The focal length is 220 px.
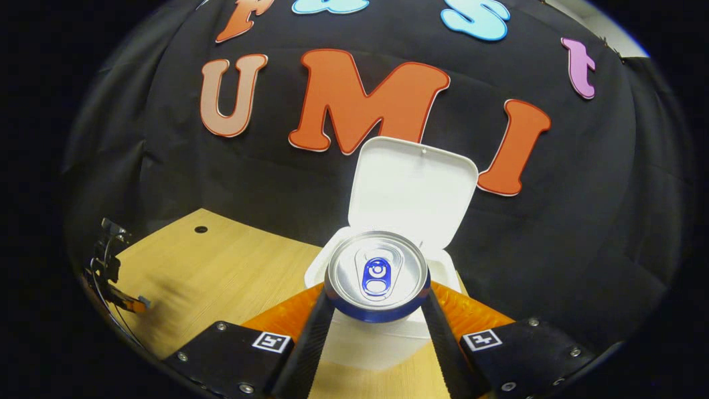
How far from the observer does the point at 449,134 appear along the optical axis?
450 millimetres

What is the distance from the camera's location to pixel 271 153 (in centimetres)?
57.3

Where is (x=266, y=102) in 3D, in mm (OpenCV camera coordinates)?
(-247, -294, 496)

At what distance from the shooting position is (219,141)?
1.937 ft

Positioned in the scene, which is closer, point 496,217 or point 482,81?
point 482,81

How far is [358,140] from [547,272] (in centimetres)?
76.5

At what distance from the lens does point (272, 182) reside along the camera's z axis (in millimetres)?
624

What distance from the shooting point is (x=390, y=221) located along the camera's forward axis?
1.174 ft

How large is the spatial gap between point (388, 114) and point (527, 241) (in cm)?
63.7

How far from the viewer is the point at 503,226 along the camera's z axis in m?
0.540

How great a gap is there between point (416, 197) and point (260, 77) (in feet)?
1.762

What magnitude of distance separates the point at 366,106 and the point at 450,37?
0.296m

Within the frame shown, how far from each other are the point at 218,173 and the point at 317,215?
16.10 inches

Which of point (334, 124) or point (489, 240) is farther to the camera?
point (489, 240)

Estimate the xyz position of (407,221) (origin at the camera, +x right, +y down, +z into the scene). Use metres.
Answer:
(0.088, 0.042, 0.349)

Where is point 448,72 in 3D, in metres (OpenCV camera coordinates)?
(0.204, -0.325, 0.371)

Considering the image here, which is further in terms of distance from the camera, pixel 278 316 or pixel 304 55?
pixel 304 55

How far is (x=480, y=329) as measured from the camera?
0.071 m

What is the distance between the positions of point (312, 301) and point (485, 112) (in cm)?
53.0

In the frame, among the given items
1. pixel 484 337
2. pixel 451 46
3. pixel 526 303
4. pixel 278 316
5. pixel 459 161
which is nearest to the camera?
pixel 484 337

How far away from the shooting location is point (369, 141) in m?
0.311

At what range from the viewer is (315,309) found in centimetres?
10.7

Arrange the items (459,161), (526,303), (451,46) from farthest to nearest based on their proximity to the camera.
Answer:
(526,303)
(451,46)
(459,161)
